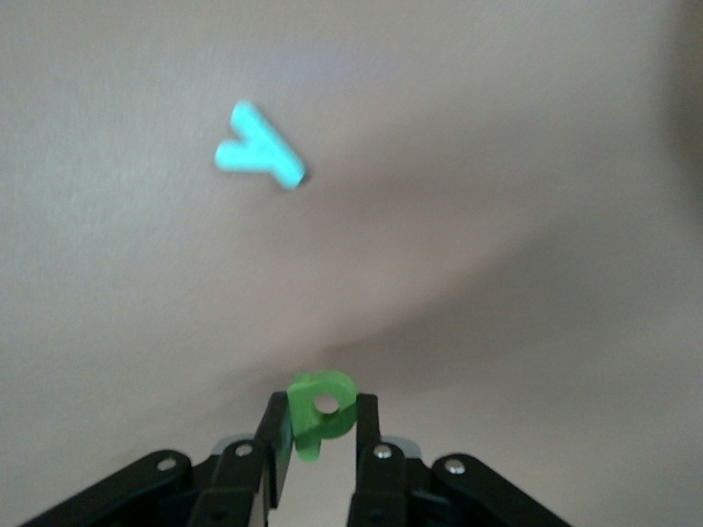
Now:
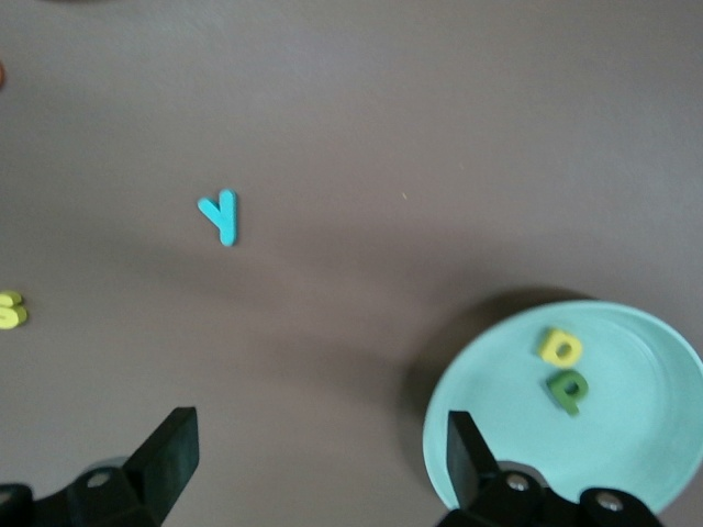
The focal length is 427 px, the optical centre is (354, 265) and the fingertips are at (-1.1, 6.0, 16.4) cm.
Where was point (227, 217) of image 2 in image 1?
[266, 142]
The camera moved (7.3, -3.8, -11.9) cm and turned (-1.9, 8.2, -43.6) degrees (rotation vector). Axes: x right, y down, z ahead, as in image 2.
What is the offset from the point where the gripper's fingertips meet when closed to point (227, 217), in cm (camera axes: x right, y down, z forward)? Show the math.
Same point in image 1: (266, 142)
Lens distortion: small
Corrected for the turn = (266, 142) rotated by (1.9, -8.2, 43.6) degrees = (325, 74)
Disparity in y = 74 - 217 = -143 px
Pixels from centre = 74 - 265 = -191 px
Depth = (focal length × move down - pixels from centre × move ahead) / disparity = (427 × (-3.8) - (-191) × (-11.9)) / (-143) = (-1622.6 - 2272.9) / (-143) = -3895.5 / (-143) = 27.2 cm
Right of the camera = (x - centre x) × depth / focal length = (227 - 354) × 27.2 / 427 = -8.1 cm
Down from the camera = (y - centre y) × depth / focal length = (217 - 265) × 27.2 / 427 = -3.1 cm
Offset = (right, down, depth) - fingertips = (-8.1, -3.1, 27.2) - (-1.1, 6.0, 16.4) = (-7.0, -9.1, 10.8) cm
Would closing now pinch that exact spot? no
